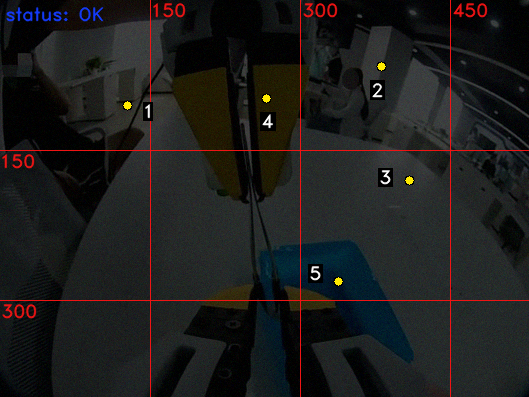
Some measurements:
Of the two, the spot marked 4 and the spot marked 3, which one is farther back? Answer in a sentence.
The spot marked 3, it's more distant.
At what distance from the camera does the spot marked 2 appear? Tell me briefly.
2857 millimeters from the camera.
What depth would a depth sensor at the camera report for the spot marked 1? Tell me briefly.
2766 millimeters from the camera.
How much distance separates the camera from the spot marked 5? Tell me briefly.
Maybe 240 millimeters.
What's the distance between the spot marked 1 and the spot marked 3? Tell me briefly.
Around 3913 millimeters, point to point.
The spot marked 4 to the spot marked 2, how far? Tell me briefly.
roughly 4267 millimeters
